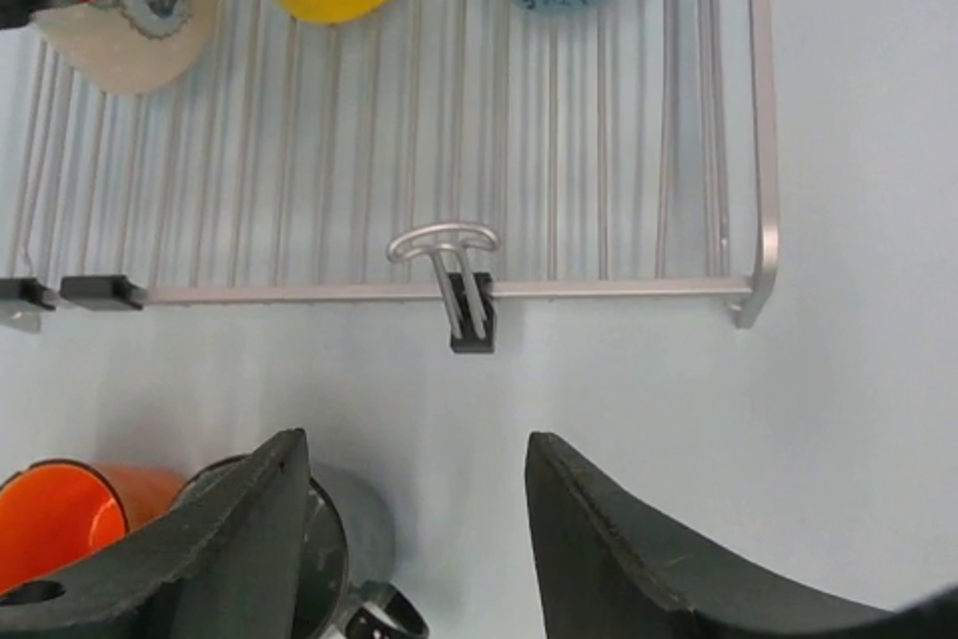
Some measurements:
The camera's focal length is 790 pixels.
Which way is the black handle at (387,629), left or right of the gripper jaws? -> Left
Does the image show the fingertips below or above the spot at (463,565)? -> Above
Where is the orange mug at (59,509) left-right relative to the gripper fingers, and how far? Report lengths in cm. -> Left by 18.9 cm
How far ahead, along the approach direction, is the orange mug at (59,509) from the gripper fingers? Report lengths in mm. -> 115 mm
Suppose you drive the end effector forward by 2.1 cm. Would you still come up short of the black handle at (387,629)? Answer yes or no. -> Yes
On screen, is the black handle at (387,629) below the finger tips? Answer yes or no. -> Yes
